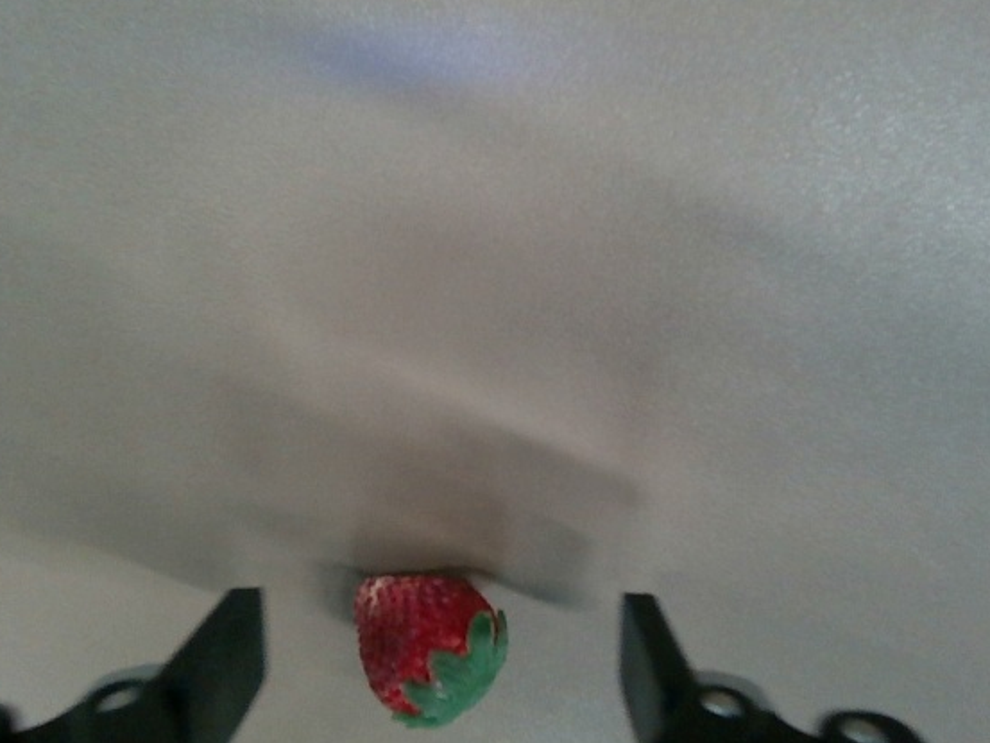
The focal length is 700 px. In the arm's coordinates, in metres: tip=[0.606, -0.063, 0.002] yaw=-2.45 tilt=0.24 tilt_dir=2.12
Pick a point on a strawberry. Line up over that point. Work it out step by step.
Strawberry: at (430, 636)
Where the gripper would land: (447, 614)
Gap right in the picture: about -0.001 m
Gap up in the picture: about 0.011 m, ignoring height (the point only appears below the landing spot because of the viewpoint)
Picture right, in the arm's axes = (cos(yaw), sin(yaw)) = (cos(-2.45), sin(-2.45)) = (-0.770, -0.638)
Picture up, in the arm's axes = (-sin(yaw), cos(yaw)) = (0.638, -0.770)
Move = gap right * picture right + gap up * picture up = -0.001 * (-0.770, -0.638) + 0.011 * (0.638, -0.770) = (0.008, -0.008) m
Target = tip + move = (0.606, -0.063) + (0.008, -0.008) = (0.614, -0.071) m
Distance to move = sqrt(0.008^2 + (-0.008)^2) = 0.011 m
Lined up already (within 0.02 m)? 0.011 < 0.02, so yes
